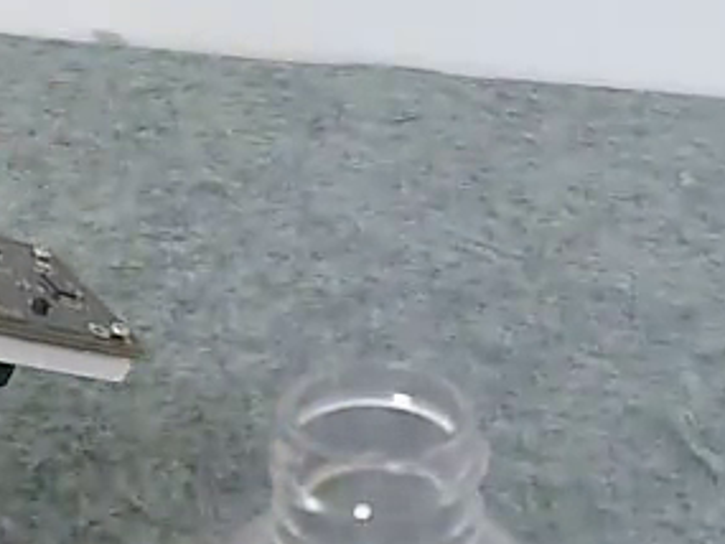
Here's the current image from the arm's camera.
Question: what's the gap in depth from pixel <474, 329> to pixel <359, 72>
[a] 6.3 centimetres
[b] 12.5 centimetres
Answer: b

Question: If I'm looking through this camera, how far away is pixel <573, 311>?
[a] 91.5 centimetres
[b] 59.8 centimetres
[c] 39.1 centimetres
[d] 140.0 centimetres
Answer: c

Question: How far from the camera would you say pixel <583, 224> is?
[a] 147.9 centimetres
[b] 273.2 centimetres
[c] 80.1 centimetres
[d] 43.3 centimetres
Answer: d

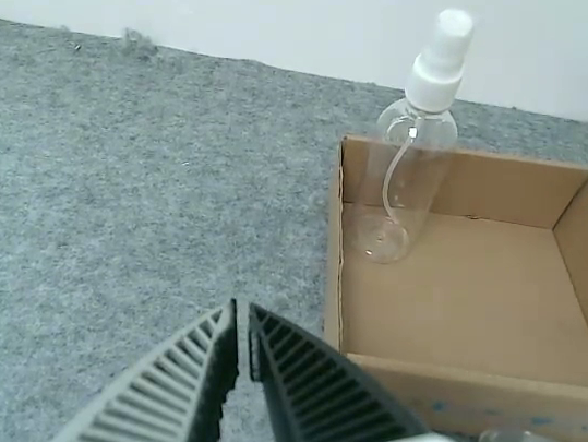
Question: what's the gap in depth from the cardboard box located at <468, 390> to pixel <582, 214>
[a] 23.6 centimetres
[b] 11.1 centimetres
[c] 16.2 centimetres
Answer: b

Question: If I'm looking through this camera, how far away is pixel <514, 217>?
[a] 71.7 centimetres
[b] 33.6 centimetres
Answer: b

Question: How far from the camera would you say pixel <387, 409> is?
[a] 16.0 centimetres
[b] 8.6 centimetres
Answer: b

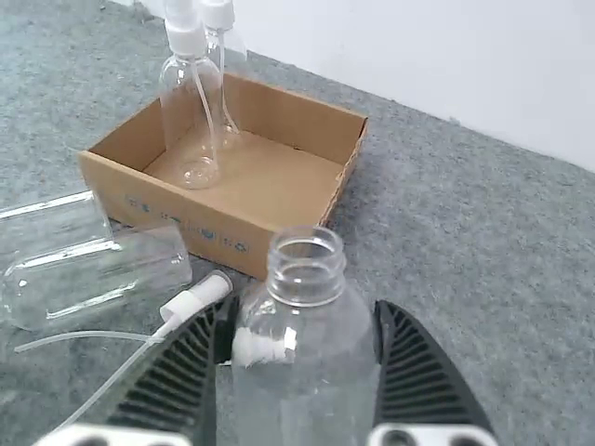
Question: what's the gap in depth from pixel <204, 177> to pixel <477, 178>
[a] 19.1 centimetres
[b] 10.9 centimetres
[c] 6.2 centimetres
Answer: c

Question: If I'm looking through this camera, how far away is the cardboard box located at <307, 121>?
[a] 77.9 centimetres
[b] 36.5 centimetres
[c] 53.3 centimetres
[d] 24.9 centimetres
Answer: b

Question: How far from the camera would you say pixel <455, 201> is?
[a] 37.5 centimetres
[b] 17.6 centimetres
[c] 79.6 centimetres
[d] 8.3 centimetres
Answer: a

